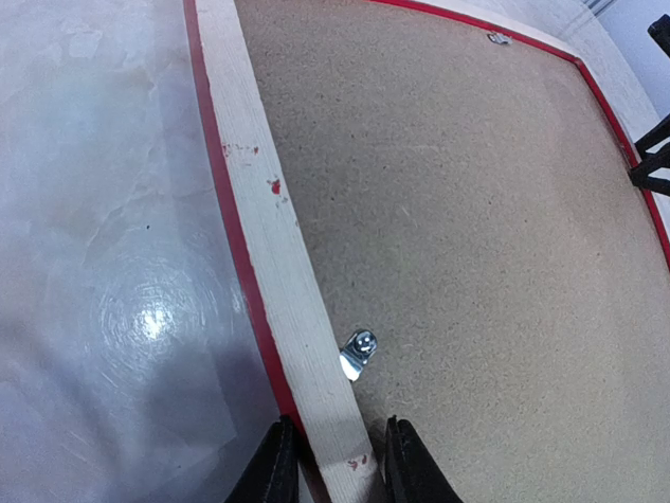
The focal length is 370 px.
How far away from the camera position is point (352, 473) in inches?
3.30

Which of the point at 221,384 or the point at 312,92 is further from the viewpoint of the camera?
the point at 312,92

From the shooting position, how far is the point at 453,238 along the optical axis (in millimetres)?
134

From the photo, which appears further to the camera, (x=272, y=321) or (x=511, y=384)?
(x=511, y=384)

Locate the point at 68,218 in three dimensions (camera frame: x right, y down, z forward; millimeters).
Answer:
(-79, -10, 91)

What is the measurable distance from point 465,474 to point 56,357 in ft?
0.43

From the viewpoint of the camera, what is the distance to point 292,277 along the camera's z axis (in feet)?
0.32

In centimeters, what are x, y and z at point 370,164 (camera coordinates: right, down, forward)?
(1.3, -3.1, 13.1)

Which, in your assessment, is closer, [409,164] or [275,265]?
[275,265]

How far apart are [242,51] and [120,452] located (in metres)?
0.13

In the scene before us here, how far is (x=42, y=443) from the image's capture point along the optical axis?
0.229 ft

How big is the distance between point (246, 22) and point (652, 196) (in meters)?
0.32

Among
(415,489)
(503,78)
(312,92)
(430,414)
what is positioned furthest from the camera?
(503,78)

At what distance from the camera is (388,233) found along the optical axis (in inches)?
4.91

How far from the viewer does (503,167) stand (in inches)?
6.27

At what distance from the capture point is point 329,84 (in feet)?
0.45

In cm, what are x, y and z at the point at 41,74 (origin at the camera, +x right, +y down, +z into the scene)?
(-10.8, -6.5, 9.7)

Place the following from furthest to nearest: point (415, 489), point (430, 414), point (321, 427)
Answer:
point (430, 414), point (321, 427), point (415, 489)

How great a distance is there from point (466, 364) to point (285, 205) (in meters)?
0.08

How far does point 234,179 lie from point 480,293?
94 millimetres

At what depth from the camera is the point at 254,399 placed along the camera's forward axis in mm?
97

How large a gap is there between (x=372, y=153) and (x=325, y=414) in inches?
3.57

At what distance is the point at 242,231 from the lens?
0.10 m
